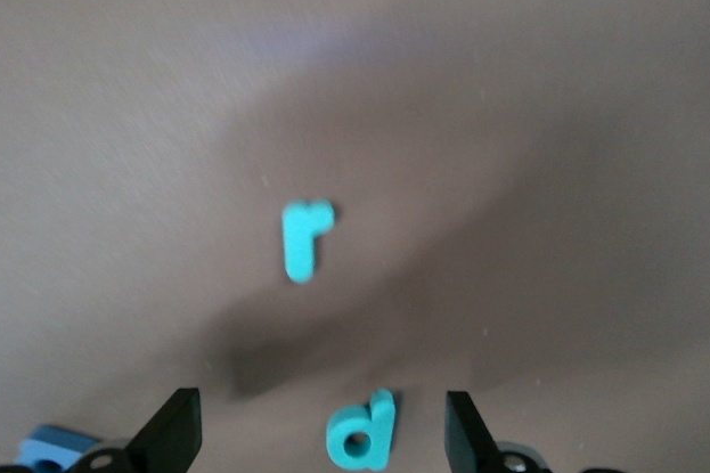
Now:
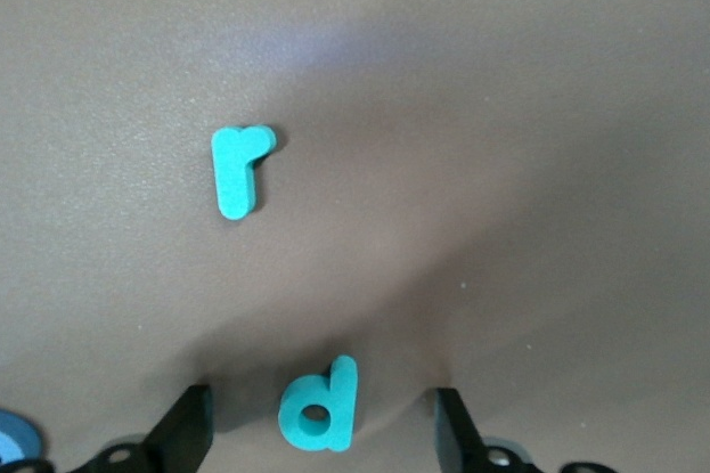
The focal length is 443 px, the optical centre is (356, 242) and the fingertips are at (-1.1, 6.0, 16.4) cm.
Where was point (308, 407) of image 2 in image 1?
[352, 434]
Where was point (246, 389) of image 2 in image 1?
[298, 418]
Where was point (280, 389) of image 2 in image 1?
[328, 418]
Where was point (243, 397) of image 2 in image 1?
[296, 425]
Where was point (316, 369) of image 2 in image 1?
[358, 402]
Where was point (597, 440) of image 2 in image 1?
[608, 448]
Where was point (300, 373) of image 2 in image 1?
[344, 405]
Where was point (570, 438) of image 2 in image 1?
[584, 446]
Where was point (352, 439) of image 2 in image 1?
[389, 460]
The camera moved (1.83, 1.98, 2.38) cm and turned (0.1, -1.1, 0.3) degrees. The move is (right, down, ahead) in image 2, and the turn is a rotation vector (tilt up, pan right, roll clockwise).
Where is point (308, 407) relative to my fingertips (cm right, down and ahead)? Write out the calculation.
Same point in image 1: (352, 434)
Lens distortion: small
With the camera's turn undone = (352, 434) rotated by (-0.1, 1.1, -0.3) degrees = (362, 435)
Shift in x = 362 − 308 = 54 px
Pixels from centre = 362 − 356 = 6 px
Depth = (focal length × move right − pixels from centre × move ahead) ÷ shift = (443 × 1.83 − 6 × 2.38) ÷ 54 = (810.69 − 14.28) ÷ 54 = 796.41 ÷ 54 = 14.7 cm
Right of the camera = (x − centre x) × depth ÷ focal length = (308 − 356) × 14.7 ÷ 443 = -1.6 cm
Down from the camera = (y − centre y) × depth ÷ focal length = (407 − 242) × 14.7 ÷ 443 = 5.5 cm
Offset = (right, down, depth) − fingertips = (-1.6, 5.5, 14.7) − (-1.1, 6.0, 16.4) = (-0.5, -0.5, -1.7) cm
Between the fingers? yes
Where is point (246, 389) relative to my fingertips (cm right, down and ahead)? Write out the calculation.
Same point in image 1: (298, 418)
Lens distortion: small
With the camera's turn undone = (298, 418) rotated by (-0.1, 1.1, -0.3) degrees = (308, 419)
Shift in x = 308 − 246 = 62 px
Pixels from centre = 308 − 356 = -48 px
Depth = (focal length × move right − pixels from centre × move ahead) ÷ shift = (443 × 1.83 − (-48) × 2.38) ÷ 62 = (810.69 − (-114.24)) ÷ 62 = 924.93 ÷ 62 = 14.9 cm
Right of the camera = (x − centre x) × depth ÷ focal length = (246 − 356) × 14.9 ÷ 443 = -3.7 cm
Down from the camera = (y − centre y) × depth ÷ focal length = (389 − 242) × 14.9 ÷ 443 = 4.9 cm
Offset = (right, down, depth) − fingertips = (-3.7, 4.9, 14.9) − (-1.1, 6.0, 16.4) = (-2.6, -1.1, -1.5) cm
Between the fingers? maybe
